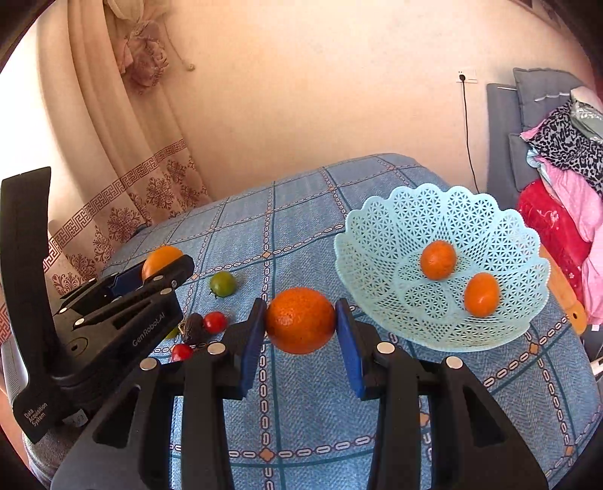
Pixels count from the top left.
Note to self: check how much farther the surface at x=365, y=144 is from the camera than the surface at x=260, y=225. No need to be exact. The surface at x=365, y=144 sits 65 centimeters further back.
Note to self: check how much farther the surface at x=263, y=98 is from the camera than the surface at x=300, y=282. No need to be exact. The surface at x=263, y=98 sits 63 centimeters further back.
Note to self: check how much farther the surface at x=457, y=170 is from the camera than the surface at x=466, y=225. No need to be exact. The surface at x=457, y=170 sits 87 centimeters further back.
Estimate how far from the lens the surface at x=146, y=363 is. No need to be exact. It's about 6 centimeters away.
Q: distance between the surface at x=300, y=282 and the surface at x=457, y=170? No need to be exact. Straight line: 135 centimeters.
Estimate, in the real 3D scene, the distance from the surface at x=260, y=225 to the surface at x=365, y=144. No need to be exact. I'd say 90 centimeters.
